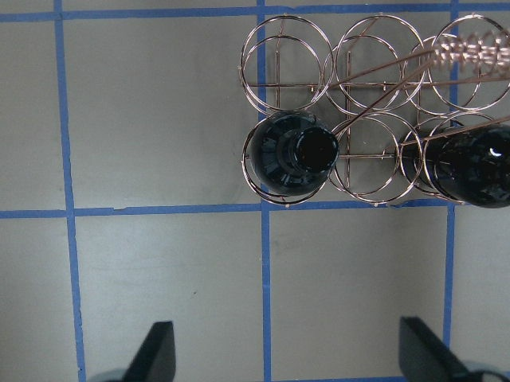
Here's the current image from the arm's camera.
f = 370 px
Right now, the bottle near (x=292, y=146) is 0.097m from the gripper tips.
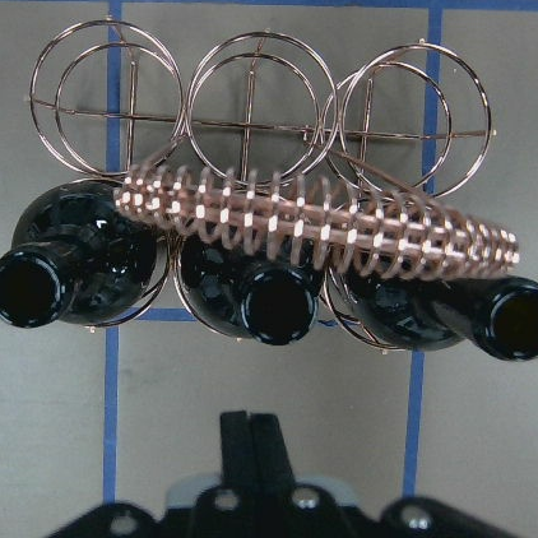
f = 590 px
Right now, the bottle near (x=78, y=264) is 0.093m from the gripper tips.
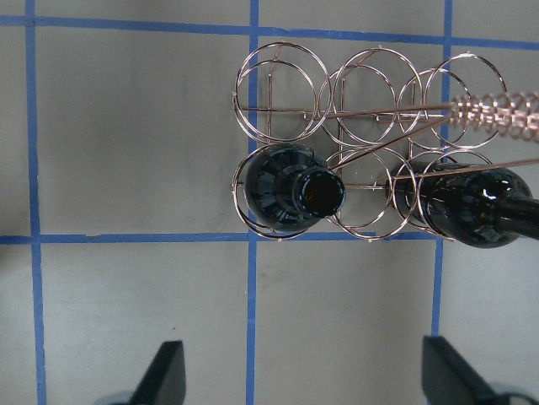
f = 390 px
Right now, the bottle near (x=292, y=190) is 0.094m from the gripper tips.
